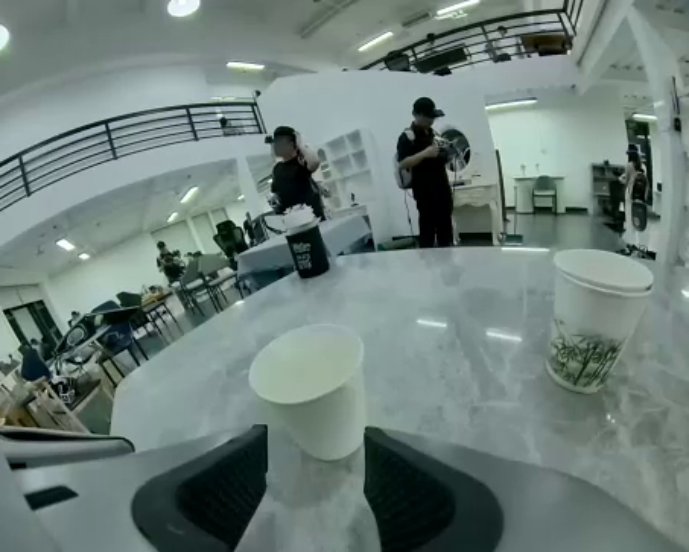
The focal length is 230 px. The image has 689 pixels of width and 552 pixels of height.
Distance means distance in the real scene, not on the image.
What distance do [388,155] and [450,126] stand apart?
0.94 m

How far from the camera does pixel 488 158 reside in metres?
2.67

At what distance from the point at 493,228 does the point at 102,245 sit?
6.79 m

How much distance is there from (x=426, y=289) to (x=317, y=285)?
0.751ft

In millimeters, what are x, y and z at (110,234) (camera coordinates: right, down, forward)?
(-4768, -1106, 3391)

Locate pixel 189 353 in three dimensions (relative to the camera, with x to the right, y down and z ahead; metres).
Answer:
(-0.261, 0.124, 0.317)

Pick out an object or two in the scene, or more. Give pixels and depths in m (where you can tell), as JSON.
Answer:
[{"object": "plain white cup", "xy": [311, 391]}, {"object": "person", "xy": [431, 171], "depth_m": 1.907}]

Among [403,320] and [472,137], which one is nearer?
[403,320]

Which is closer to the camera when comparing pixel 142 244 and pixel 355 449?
pixel 355 449

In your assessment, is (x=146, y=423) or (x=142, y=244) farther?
(x=142, y=244)

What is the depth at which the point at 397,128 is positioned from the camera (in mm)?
3079

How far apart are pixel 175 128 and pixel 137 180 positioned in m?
1.16

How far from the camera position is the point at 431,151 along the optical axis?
1.77m

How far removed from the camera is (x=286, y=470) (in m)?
0.12

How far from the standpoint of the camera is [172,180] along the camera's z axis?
10.710 ft

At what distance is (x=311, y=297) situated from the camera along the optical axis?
422 millimetres

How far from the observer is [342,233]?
1453 mm

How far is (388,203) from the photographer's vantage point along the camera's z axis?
11.660ft
